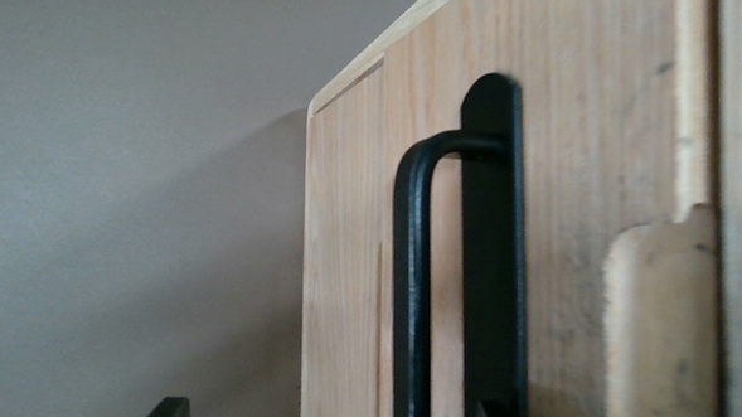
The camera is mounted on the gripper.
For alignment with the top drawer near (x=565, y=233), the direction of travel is right.
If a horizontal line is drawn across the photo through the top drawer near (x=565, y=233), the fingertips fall below it.
